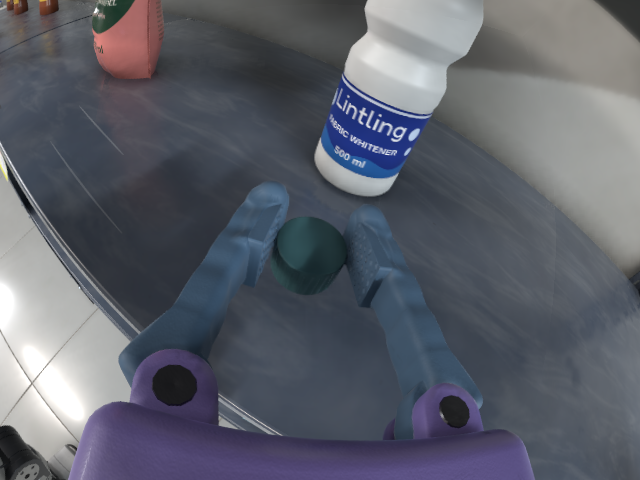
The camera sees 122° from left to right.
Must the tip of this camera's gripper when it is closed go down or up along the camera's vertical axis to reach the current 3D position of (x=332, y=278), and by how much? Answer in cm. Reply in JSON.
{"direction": "down", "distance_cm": 2.5}

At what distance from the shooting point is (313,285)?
12.5cm

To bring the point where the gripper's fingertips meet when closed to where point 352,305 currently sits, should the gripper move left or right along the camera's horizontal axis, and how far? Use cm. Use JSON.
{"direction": "right", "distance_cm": 2.0}

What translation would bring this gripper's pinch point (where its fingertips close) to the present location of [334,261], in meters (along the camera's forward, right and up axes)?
(-0.010, 0.008, -0.017)

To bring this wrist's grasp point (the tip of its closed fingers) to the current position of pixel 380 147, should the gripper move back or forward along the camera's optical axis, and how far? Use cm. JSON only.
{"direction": "forward", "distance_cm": 4.7}

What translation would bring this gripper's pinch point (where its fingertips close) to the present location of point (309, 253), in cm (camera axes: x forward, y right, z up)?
(-1.1, -0.2, -1.4)

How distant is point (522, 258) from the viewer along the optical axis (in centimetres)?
23.7

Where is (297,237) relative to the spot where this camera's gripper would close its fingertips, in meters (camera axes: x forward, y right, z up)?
(-0.008, -0.007, -0.007)

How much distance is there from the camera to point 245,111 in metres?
0.252

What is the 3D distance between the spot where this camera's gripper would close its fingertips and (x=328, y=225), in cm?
0.6

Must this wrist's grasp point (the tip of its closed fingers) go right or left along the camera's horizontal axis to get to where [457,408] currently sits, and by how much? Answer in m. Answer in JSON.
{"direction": "right", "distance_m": 0.036}

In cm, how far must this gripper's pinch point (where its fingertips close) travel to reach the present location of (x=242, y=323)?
6.2

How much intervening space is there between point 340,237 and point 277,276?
3.3 cm

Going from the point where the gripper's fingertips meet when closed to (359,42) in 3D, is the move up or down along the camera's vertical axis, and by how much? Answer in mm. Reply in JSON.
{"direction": "up", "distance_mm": 112}

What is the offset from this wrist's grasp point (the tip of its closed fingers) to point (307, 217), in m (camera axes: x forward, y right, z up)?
(0.000, -0.004, 0.002)

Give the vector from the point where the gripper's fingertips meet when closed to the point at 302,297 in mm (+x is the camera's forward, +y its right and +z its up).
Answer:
(23, -7, -39)

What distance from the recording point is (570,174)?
0.314 meters

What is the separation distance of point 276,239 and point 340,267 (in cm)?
2.9

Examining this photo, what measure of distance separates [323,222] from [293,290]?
0.110 ft

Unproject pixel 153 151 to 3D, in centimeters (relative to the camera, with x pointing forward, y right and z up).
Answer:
(19.4, -12.4, 6.6)
